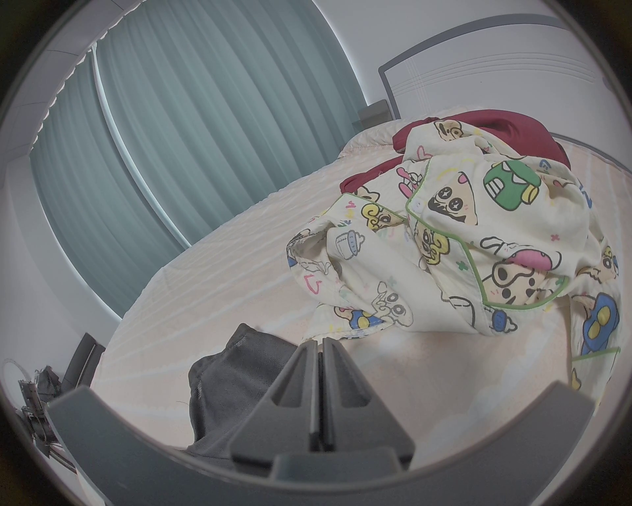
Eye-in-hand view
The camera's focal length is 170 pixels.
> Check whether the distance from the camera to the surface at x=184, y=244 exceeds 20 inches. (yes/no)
Yes
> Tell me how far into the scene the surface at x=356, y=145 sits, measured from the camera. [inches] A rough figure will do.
Around 32 inches
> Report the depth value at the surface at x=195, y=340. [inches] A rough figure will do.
Around 9 inches
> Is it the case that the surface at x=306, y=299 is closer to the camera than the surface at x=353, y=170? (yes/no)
Yes
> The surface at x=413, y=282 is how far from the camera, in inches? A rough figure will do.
Around 4 inches
